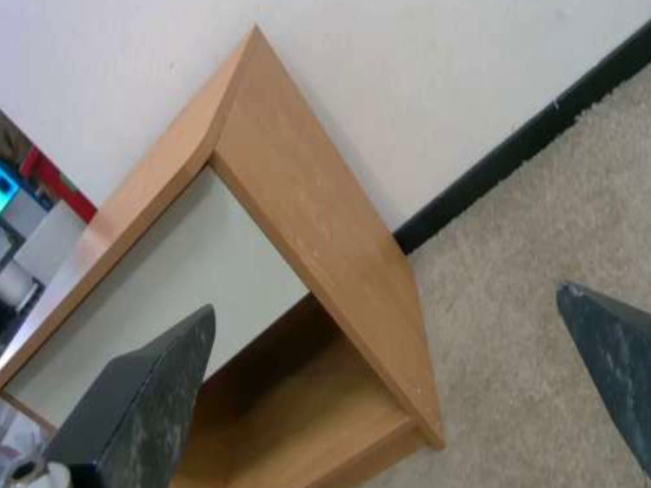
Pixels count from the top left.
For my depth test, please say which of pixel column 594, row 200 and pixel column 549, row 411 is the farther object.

pixel column 594, row 200

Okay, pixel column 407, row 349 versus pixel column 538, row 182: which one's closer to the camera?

pixel column 407, row 349

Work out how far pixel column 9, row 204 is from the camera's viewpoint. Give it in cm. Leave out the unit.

541

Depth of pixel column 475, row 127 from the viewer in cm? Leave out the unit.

79

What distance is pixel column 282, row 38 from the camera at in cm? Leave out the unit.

71

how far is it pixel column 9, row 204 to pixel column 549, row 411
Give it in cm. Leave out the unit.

640

